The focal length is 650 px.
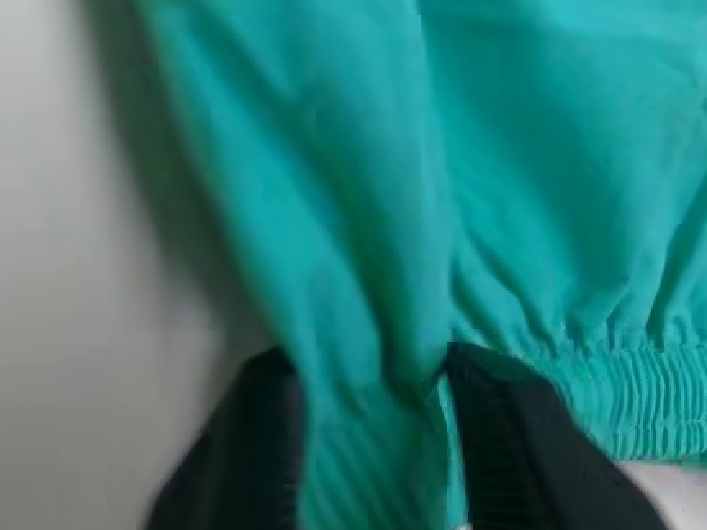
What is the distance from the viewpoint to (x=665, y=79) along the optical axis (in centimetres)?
12.3

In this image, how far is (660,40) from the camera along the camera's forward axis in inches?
4.91

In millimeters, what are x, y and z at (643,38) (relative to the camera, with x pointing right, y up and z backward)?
(52, 40, -122)

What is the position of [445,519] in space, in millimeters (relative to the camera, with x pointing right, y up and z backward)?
(13, -37, -93)

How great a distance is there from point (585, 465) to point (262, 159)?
1.99 inches

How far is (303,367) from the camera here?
0.275 ft

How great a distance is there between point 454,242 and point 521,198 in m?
0.017

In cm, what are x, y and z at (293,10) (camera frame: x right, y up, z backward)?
(-0.7, 3.0, -7.9)

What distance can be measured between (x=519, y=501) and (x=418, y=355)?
27 mm

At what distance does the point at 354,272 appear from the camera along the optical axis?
0.088 meters

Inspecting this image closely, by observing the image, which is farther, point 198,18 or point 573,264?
point 573,264

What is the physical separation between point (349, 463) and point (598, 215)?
0.207ft

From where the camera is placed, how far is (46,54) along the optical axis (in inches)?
3.19

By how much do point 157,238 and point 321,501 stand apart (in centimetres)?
4.3

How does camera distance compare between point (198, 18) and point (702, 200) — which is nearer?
point (198, 18)

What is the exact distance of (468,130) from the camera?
0.111 m

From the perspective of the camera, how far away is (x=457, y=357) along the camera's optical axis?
8.2 centimetres

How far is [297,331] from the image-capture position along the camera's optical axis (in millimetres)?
83

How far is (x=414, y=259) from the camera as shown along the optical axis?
89 mm

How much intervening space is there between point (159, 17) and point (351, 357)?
48 mm
